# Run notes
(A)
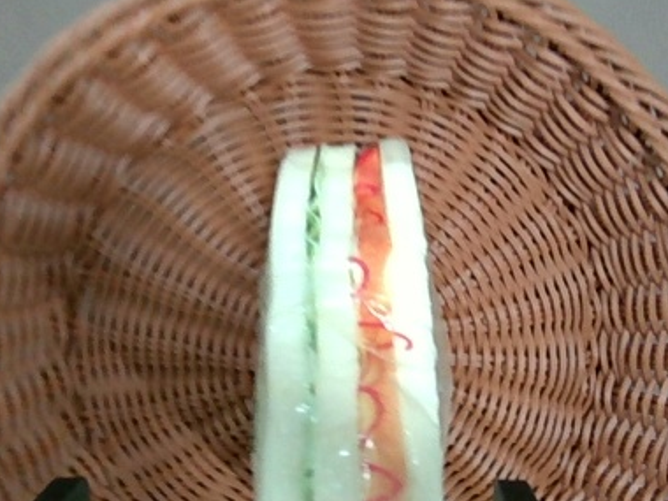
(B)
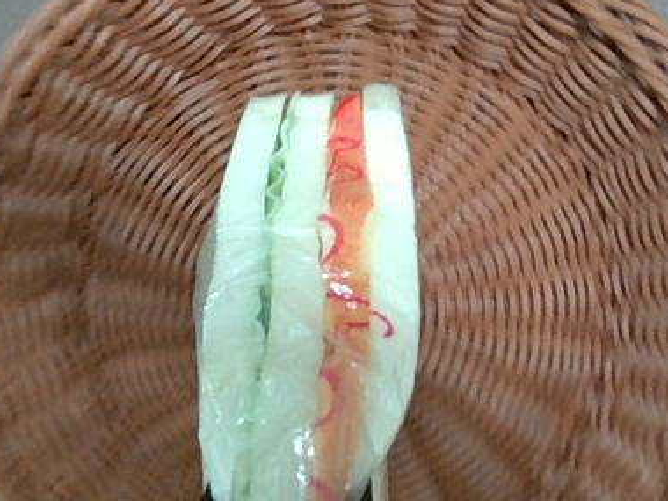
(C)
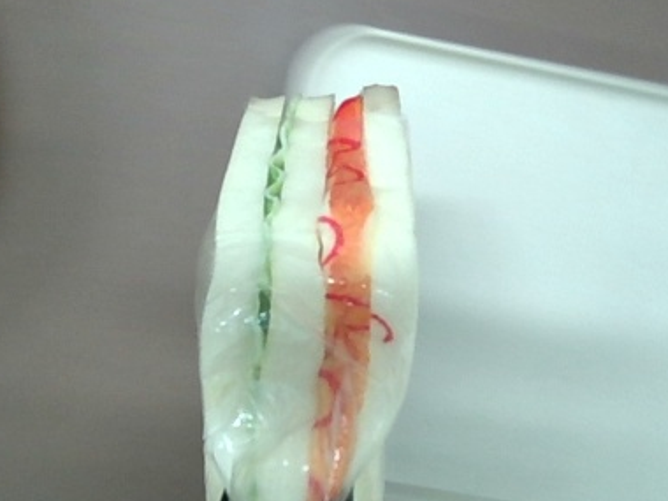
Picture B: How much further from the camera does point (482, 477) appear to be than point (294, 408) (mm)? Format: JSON {"value_mm": 140}
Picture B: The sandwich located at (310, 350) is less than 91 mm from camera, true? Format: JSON {"value": false}
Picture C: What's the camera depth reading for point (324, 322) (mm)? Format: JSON {"value_mm": 129}
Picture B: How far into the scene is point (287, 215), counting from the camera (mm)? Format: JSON {"value_mm": 157}
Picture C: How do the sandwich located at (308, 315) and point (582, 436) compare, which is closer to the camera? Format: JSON {"value": "sandwich located at (308, 315)"}
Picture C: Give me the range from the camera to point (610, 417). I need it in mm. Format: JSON {"value_mm": 385}
